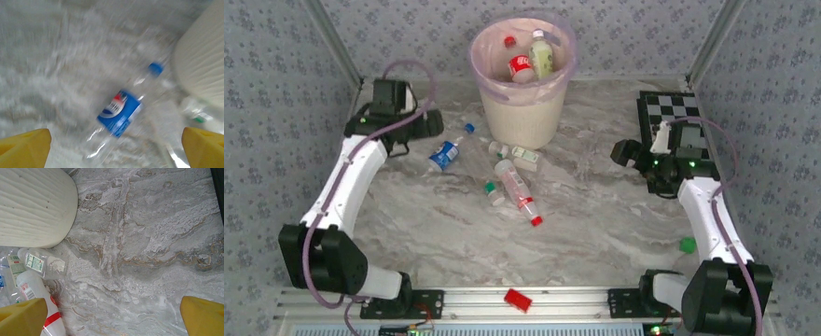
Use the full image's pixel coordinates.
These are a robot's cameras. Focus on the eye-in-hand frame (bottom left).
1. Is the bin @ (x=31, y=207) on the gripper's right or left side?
left
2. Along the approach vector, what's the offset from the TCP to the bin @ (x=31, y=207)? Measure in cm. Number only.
20.1
